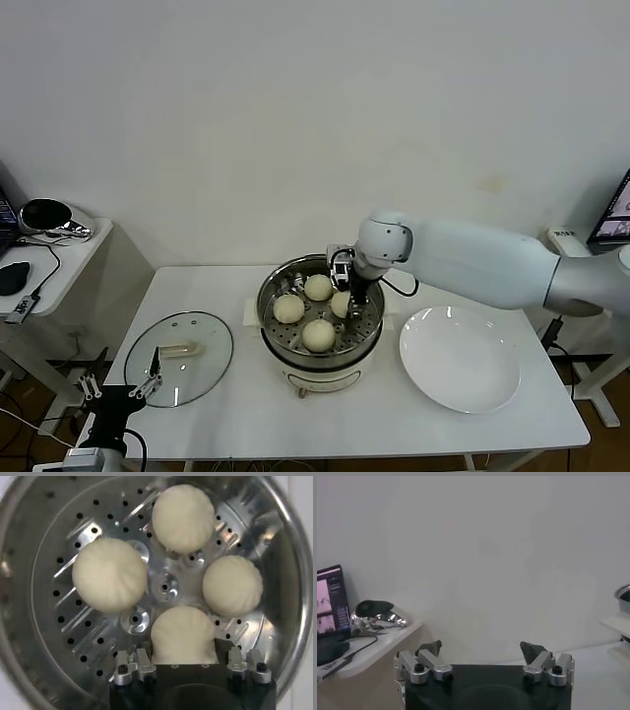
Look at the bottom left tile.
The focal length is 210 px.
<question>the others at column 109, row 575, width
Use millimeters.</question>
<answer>71 mm</answer>
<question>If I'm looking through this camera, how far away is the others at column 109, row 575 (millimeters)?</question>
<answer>193 mm</answer>
